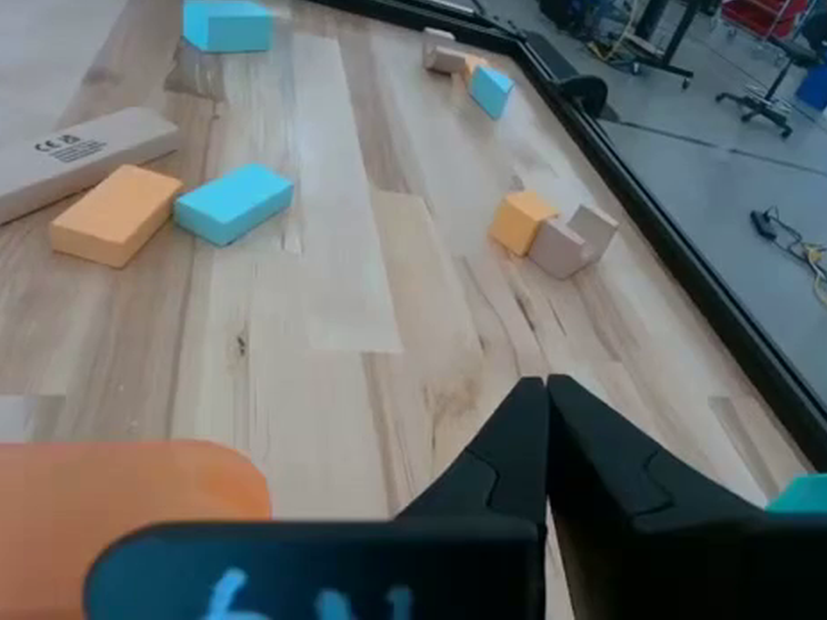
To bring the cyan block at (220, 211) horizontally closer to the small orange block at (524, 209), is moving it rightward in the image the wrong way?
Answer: no
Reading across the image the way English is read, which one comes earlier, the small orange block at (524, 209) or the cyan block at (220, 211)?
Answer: the cyan block
